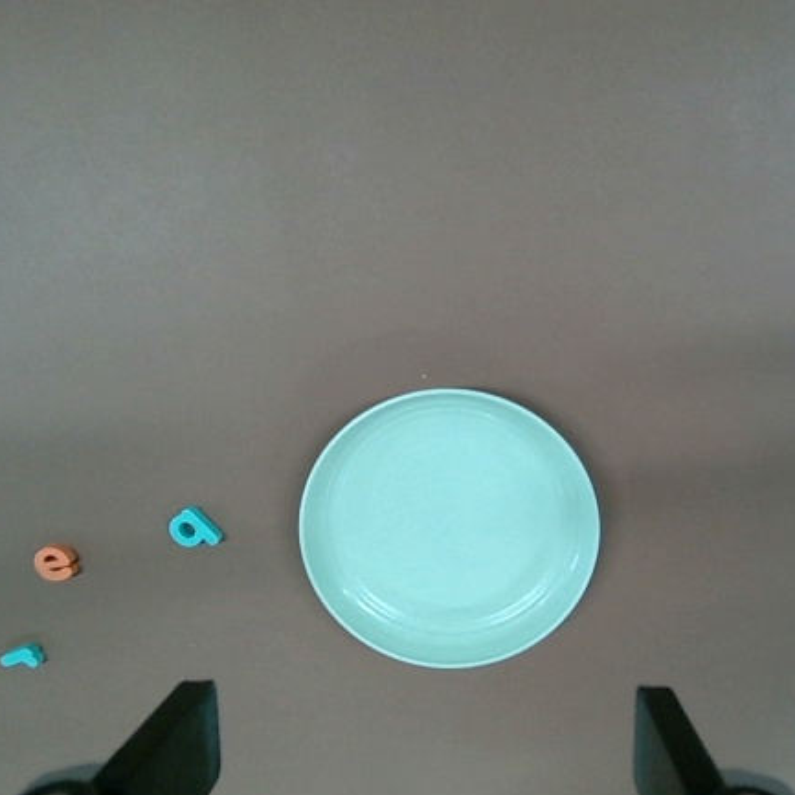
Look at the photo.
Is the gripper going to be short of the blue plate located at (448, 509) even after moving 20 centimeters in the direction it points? Yes.
